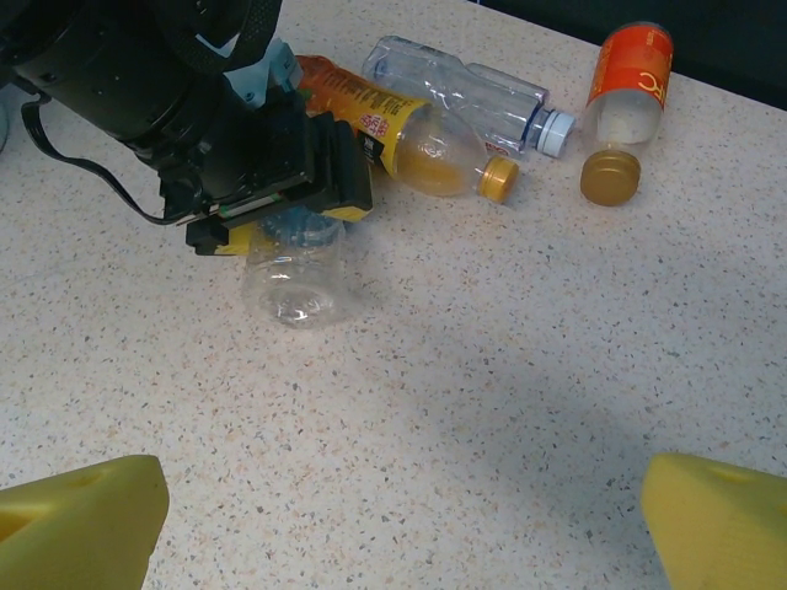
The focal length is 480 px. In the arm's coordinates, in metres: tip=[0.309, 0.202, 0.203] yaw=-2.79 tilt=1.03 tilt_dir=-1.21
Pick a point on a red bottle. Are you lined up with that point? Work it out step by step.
Red bottle: at (627, 80)
Where the gripper would land, going straight down: (411, 559)
Error right in the picture: about 0.171 m
Error up in the picture: about 0.311 m
Picture right, in the arm's axes = (cos(yaw), sin(yaw)) = (cos(-2.79), sin(-2.79)) = (-0.939, -0.344)
Picture up, in the arm's axes = (-sin(yaw), cos(yaw)) = (0.344, -0.939)
Move = error right * picture right + error up * picture up = 0.171 * (-0.939, -0.344) + 0.311 * (0.344, -0.939) = (-0.054, -0.351) m
New position = tip + move = (0.309, 0.202) + (-0.054, -0.351) = (0.255, -0.149) m
Length of the move = sqrt((-0.054)^2 + (-0.351)^2) = 0.355 m
Lined up (within 0.02 m)? 0.355 >= 0.02, so no
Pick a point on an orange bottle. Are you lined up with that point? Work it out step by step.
Orange bottle: at (394, 129)
Where the gripper would land, going straight down: (411, 559)
Error right in the picture: about -0.006 m
Error up in the picture: about 0.268 m
Picture right, in the arm's axes = (cos(yaw), sin(yaw)) = (cos(-2.79), sin(-2.79)) = (-0.939, -0.344)
Picture up, in the arm's axes = (-sin(yaw), cos(yaw)) = (0.344, -0.939)
Move = error right * picture right + error up * picture up = -0.006 * (-0.939, -0.344) + 0.268 * (0.344, -0.939) = (0.098, -0.250) m
New position = tip + move = (0.309, 0.202) + (0.098, -0.250) = (0.407, -0.048) m
Length of the move = sqrt(0.098^2 + (-0.250)^2) = 0.269 m
Lined up (within 0.02 m)? 0.269 >= 0.02, so no
